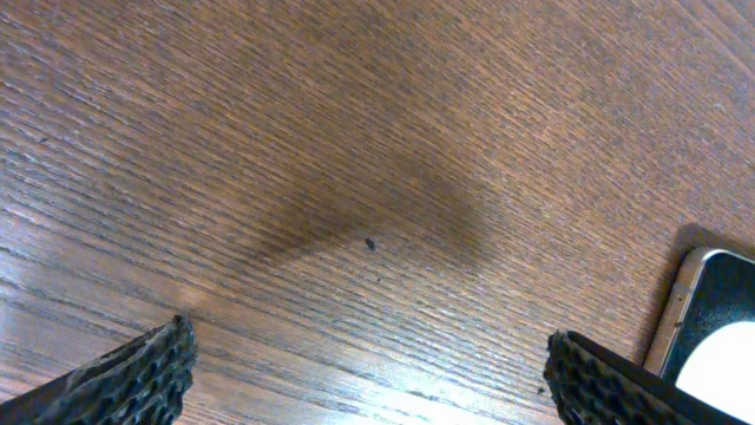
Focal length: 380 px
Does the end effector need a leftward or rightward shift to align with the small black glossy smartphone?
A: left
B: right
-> B: right
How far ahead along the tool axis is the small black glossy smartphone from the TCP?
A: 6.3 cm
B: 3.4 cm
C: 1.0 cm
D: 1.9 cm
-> B: 3.4 cm
